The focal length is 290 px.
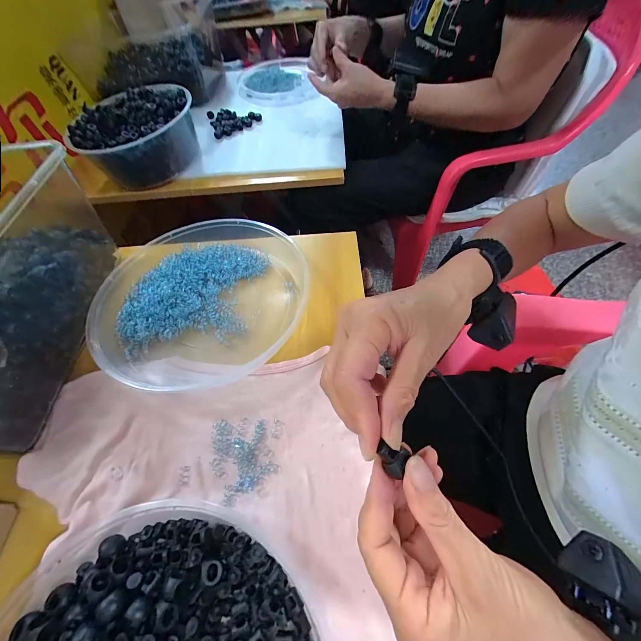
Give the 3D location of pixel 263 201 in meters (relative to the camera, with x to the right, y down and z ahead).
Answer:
(-0.133, -0.278, 0.681)

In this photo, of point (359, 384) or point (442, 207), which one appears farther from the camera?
point (442, 207)

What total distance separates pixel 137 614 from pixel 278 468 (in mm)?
123

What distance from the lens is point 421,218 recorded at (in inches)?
27.10

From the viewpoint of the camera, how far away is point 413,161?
0.592 metres

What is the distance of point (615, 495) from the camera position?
8.86 inches

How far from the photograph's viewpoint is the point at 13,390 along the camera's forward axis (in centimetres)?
25.1

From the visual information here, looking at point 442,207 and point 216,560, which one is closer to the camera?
point 216,560

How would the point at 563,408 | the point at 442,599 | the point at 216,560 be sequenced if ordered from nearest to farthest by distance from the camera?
1. the point at 442,599
2. the point at 216,560
3. the point at 563,408

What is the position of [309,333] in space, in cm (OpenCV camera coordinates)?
(-1.3, 1.5, 33.6)

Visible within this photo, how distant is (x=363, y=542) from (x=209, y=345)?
9.30 inches

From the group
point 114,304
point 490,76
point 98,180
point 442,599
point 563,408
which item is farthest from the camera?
point 98,180

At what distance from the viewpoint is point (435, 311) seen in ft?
0.589

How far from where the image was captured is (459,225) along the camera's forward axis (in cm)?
71.6

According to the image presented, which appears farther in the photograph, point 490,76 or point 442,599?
point 490,76

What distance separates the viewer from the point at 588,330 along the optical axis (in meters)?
0.358

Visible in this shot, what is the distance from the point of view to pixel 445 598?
5.70 inches

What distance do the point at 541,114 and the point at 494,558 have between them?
0.710 m

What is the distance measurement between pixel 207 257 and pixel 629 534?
0.473 metres

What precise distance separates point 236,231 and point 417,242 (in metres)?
0.506

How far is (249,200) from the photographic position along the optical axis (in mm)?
700

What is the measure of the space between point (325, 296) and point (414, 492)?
0.731ft

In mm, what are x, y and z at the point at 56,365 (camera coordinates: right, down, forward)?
(-262, 45, 290)
